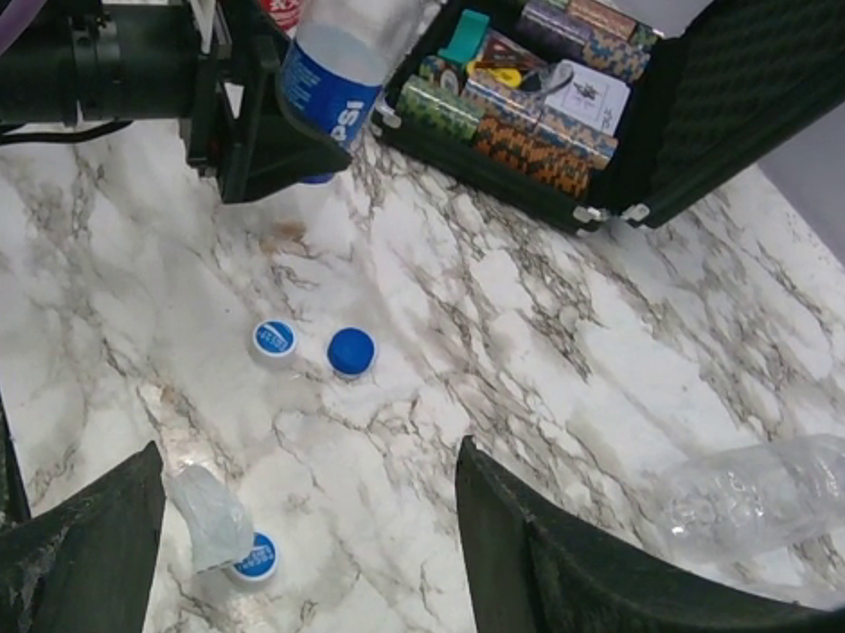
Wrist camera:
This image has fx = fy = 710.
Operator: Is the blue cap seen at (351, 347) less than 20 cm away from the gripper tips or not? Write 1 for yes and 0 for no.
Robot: 0
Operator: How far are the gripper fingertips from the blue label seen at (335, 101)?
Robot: My estimate: 30.3 cm.
